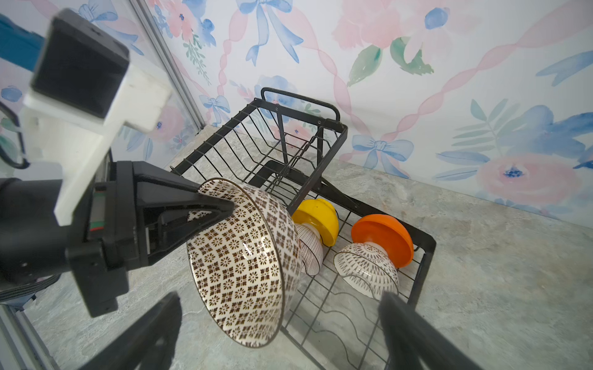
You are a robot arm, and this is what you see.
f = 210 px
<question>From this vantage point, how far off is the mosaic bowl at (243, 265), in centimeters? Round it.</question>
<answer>20 centimeters</answer>
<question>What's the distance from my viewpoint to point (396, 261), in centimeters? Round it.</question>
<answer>39 centimeters</answer>
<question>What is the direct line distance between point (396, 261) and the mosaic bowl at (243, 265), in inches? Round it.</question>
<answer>13 inches</answer>
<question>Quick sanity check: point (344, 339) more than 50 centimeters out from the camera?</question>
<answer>no</answer>
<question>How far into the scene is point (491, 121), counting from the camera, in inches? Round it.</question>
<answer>15 inches</answer>
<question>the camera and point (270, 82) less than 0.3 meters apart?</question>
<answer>no</answer>
